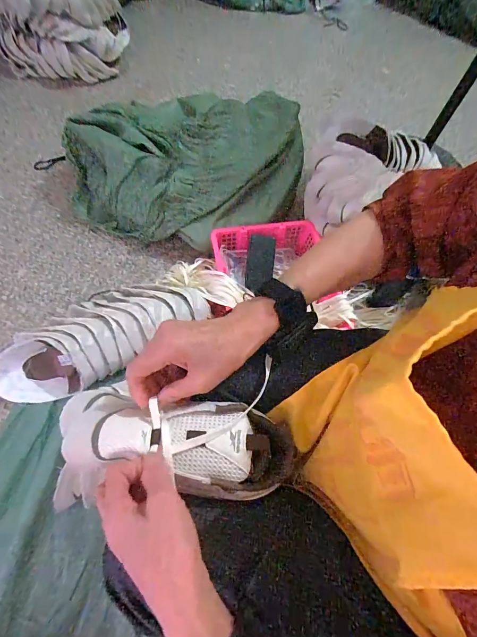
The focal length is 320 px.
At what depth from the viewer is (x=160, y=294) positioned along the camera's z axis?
780 millimetres

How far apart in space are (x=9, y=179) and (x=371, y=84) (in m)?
1.302

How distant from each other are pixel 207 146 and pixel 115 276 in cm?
44.7

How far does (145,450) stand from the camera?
0.316 m

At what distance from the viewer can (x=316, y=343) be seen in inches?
15.07

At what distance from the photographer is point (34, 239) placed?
3.259 ft

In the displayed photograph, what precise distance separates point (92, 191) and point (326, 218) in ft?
2.372

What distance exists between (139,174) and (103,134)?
16.8 centimetres

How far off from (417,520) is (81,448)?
0.948 feet

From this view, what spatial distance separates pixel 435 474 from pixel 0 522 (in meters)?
0.796

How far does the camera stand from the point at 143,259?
3.214ft

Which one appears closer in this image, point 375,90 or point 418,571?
point 418,571

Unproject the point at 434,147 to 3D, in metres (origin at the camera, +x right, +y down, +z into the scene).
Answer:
(0.653, -0.570, 1.075)

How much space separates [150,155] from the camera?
0.898 metres

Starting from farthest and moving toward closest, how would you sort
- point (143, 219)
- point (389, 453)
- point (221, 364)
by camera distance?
point (143, 219), point (221, 364), point (389, 453)

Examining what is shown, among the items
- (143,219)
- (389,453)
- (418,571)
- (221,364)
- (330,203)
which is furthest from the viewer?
(143,219)

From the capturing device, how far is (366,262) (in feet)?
1.153

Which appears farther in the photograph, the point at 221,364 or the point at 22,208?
the point at 22,208

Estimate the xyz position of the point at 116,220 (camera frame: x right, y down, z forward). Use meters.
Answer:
(-0.377, -0.302, 0.998)

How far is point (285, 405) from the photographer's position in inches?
14.57

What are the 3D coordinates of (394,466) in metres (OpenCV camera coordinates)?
(0.120, 0.113, 0.247)

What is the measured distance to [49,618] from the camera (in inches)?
23.11

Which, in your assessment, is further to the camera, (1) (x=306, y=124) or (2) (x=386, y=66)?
(1) (x=306, y=124)
